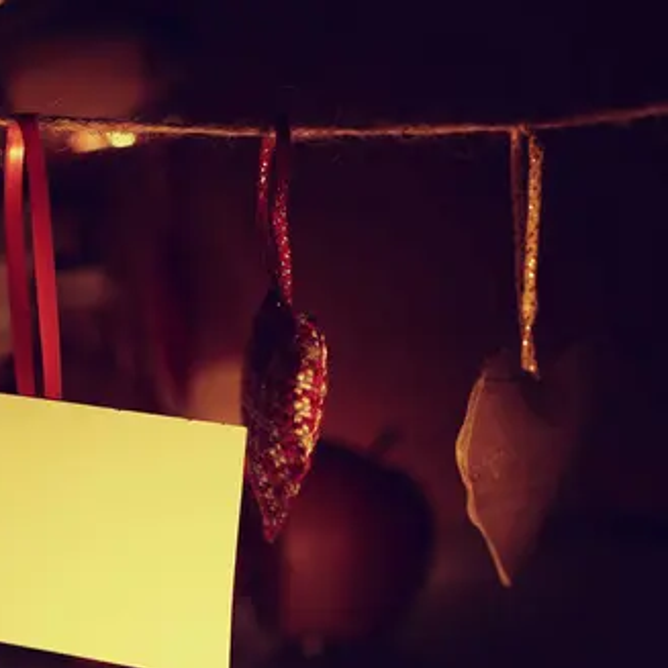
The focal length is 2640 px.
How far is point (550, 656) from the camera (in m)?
0.830
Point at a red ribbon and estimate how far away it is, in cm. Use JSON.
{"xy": [41, 260], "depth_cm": 55.5}
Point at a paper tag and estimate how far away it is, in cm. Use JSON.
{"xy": [43, 526], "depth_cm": 56.8}
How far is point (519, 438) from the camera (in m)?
0.615
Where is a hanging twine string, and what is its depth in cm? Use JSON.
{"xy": [526, 235], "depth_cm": 63.1}
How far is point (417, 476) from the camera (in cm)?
83.5
